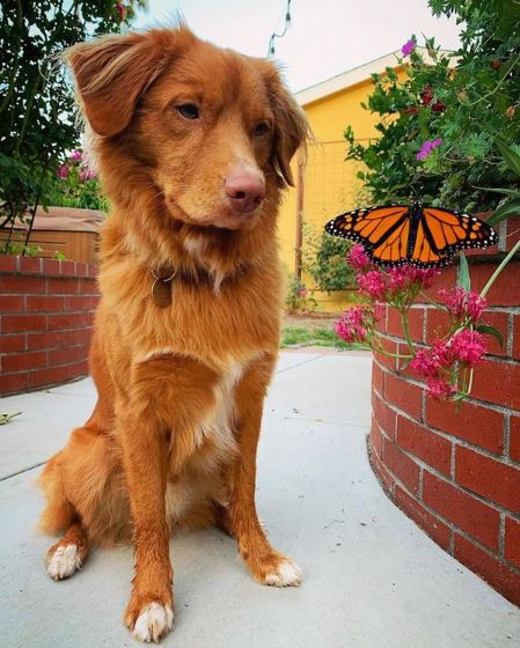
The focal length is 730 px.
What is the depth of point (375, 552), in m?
1.398
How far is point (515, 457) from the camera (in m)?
1.196
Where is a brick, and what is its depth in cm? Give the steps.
Position in the image: (462, 509)
Endpoints: (423, 480), (498, 537)
Size in the image = √((498 − 423)² + (537 − 480)²) = 94 px
Physical size ≈ 17.0 cm
Distance from the camera = focal length × physical size / size in the image = 730 × 17.0 / 94 = 132.0 cm
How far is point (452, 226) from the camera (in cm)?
109.7
